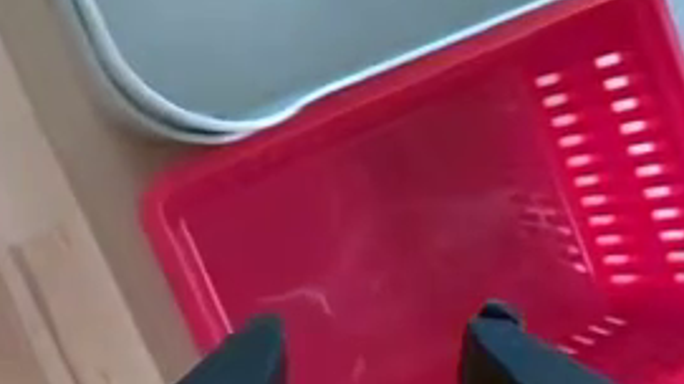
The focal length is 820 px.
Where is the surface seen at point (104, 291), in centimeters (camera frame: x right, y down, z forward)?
(-11.1, 4.6, 37.6)

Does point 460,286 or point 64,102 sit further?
point 460,286

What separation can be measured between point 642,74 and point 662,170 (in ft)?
0.098

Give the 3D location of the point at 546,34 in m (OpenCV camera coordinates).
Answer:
(0.063, -0.049, 0.259)

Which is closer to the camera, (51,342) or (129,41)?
(129,41)

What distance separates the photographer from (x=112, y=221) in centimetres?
23.6

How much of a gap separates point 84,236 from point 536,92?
0.705ft

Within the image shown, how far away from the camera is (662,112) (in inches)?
9.51

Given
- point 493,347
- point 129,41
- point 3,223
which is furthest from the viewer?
point 3,223

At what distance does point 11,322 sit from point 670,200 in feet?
0.907

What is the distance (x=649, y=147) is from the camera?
0.250 m

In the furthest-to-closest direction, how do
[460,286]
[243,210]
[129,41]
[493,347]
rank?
[460,286], [243,210], [129,41], [493,347]

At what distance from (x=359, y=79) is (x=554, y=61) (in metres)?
0.104

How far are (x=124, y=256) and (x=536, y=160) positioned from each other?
0.457 feet

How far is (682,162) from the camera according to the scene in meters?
0.243

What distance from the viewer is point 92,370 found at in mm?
373

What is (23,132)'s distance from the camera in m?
0.366

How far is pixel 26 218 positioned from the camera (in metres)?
0.365

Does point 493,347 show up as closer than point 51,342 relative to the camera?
Yes

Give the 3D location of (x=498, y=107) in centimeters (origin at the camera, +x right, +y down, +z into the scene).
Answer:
(5.1, -2.8, 27.6)

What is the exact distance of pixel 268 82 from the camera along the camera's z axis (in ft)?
0.760

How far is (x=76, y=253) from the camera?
0.372 m

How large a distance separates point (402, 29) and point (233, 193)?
70mm
